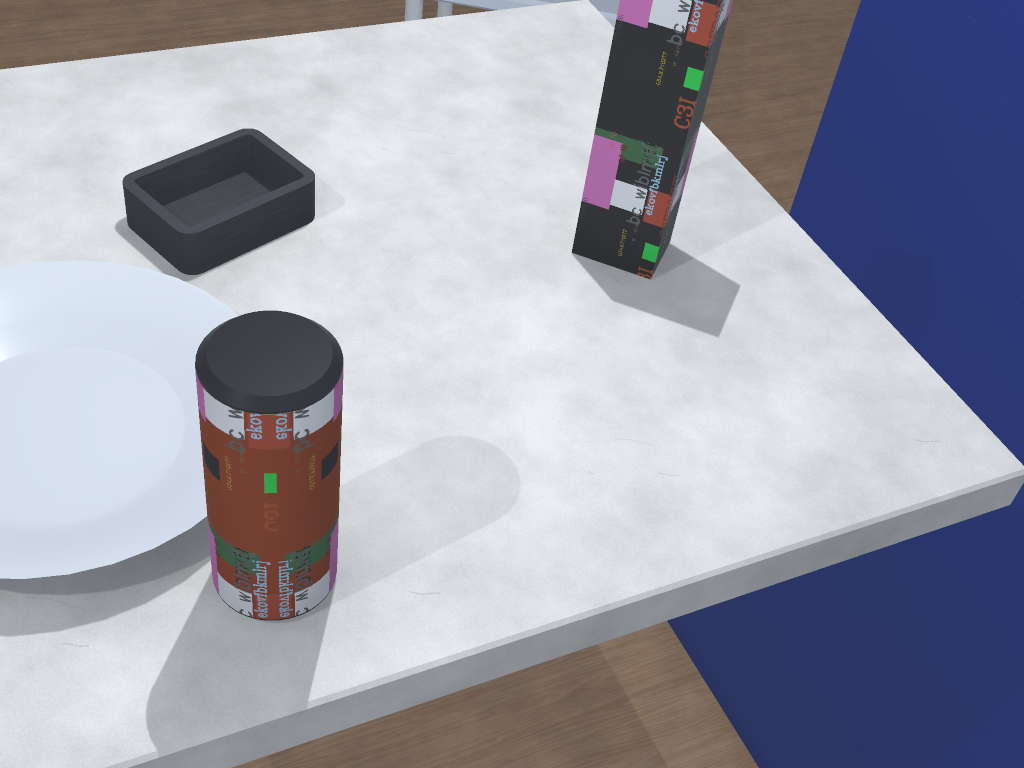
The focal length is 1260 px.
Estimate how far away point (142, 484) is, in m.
0.570
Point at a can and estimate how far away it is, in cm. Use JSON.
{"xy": [271, 460], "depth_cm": 45.7}
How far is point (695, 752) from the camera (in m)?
1.571
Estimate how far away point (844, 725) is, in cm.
137.1
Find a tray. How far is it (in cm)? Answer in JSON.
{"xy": [214, 192], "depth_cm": 73.0}
